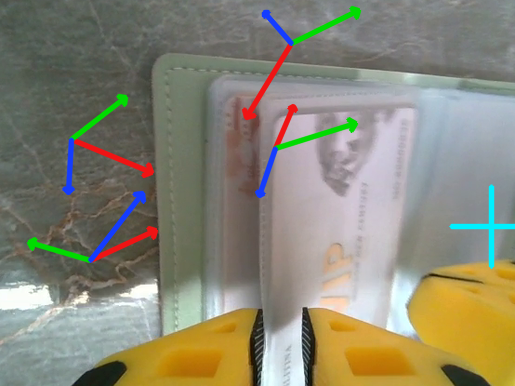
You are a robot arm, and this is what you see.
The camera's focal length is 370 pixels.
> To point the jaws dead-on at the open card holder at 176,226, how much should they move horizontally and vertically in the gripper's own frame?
1.2 inches to the left; 0.7 inches up
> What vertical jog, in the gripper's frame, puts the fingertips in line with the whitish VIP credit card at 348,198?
1.0 inches up
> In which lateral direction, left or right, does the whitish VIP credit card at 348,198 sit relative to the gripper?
right
